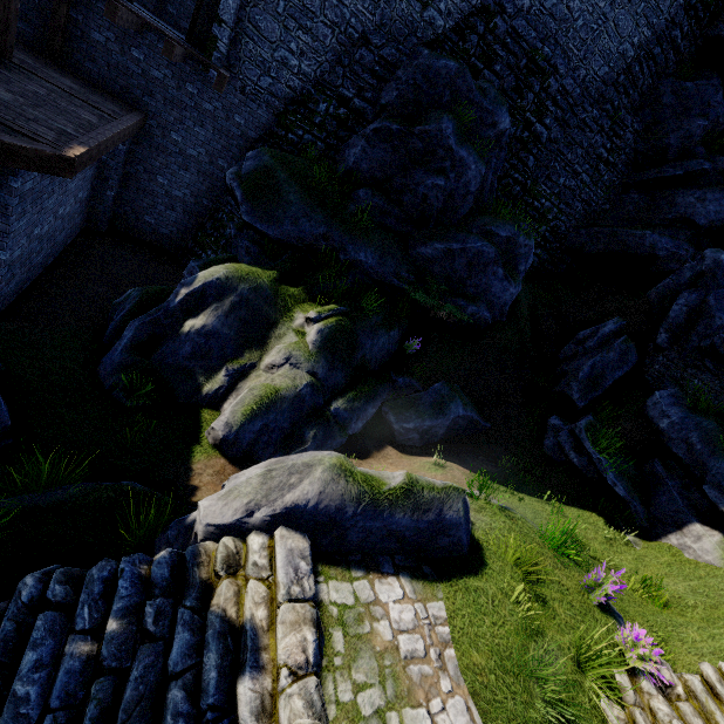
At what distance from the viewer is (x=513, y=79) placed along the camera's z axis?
13405 millimetres

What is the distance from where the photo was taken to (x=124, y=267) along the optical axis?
473 inches

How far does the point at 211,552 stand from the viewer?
4386mm

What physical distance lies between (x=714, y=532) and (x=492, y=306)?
26.4ft

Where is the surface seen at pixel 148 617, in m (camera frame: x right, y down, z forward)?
(-2.15, 2.59, 3.79)

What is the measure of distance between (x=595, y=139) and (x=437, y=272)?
33.8 ft

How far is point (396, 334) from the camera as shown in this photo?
11002 mm

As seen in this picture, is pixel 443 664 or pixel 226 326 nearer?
pixel 443 664

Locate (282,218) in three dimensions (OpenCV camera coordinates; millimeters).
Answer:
(-2072, -3759, 9908)

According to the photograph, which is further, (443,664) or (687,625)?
(687,625)

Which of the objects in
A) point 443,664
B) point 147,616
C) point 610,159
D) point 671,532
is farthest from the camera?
point 610,159

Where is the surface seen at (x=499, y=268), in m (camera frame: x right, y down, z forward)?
(4.55, -3.06, 12.32)

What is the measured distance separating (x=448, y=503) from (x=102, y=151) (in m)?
9.93

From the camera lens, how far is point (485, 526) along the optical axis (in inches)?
255

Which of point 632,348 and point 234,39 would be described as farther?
point 632,348

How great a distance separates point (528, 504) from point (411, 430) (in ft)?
11.0

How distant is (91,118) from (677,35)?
2008cm

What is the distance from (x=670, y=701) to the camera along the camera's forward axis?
5.01 m

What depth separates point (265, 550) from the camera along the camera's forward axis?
4385 millimetres

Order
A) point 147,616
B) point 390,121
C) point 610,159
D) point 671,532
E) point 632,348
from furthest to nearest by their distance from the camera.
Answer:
point 610,159 > point 632,348 > point 390,121 > point 671,532 > point 147,616

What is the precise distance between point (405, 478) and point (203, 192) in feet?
42.7

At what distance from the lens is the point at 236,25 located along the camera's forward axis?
11219 mm

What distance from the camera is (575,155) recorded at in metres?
15.6
